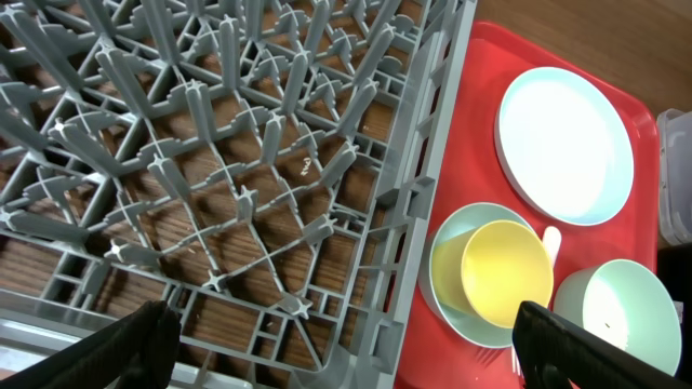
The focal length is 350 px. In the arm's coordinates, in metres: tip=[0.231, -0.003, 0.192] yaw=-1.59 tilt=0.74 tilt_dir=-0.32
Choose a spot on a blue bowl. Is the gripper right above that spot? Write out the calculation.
Blue bowl: pixel (442, 229)
Going straight down, the gripper lands at: (281, 295)
Error right in the image ≈ 0.129 m
Error up in the image ≈ 0.053 m
Image right, in the arm's axes = (cos(yaw), sin(yaw)) = (cos(-1.59), sin(-1.59)) = (-0.019, -1.000)
Image up, in the arm's axes = (-sin(yaw), cos(yaw)) = (1.000, -0.019)
Move = error right × image right + error up × image up = 0.129 × (-0.019, -1.000) + 0.053 × (1.000, -0.019) = (0.051, -0.130) m
Target = tip + move = (0.231, -0.003) + (0.051, -0.130) = (0.282, -0.133) m
Distance to move = √(0.051² + (-0.130)²) = 0.140 m
Lined up (within 0.02 m)? 0.140 ≥ 0.02, so no
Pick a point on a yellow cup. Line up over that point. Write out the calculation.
Yellow cup: pixel (506, 273)
Going straight down, the gripper lands at: (281, 295)
Error right in the image ≈ 0.161 m
Error up in the image ≈ 0.017 m
Image right, in the arm's axes = (cos(yaw), sin(yaw)) = (cos(-1.59), sin(-1.59)) = (-0.019, -1.000)
Image up, in the arm's axes = (-sin(yaw), cos(yaw)) = (1.000, -0.019)
Move = error right × image right + error up × image up = 0.161 × (-0.019, -1.000) + 0.017 × (1.000, -0.019) = (0.014, -0.161) m
Target = tip + move = (0.231, -0.003) + (0.014, -0.161) = (0.245, -0.164) m
Distance to move = √(0.014² + (-0.161)²) = 0.162 m
Lined up before moving (within 0.02 m)? 0.162 ≥ 0.02, so no
